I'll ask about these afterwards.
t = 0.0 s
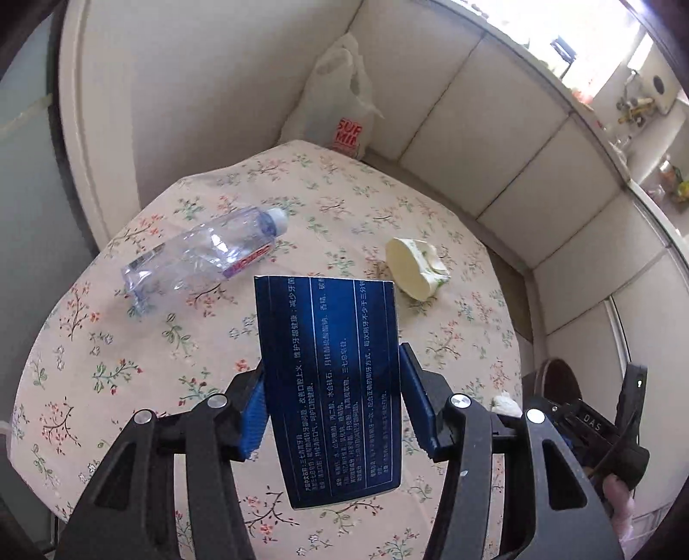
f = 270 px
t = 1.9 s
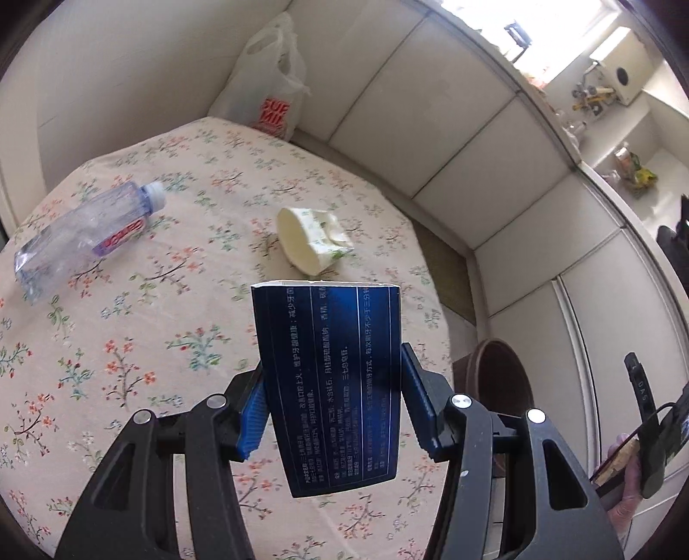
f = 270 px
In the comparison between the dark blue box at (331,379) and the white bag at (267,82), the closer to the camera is the dark blue box.
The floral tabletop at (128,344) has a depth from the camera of 16.8 centimeters.
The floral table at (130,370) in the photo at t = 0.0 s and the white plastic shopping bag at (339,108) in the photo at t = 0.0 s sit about 79.9 centimeters from each other.
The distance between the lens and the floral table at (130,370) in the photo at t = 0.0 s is 16.9 centimeters.
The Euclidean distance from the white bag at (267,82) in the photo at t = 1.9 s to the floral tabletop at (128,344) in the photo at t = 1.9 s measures 74.4 centimeters.
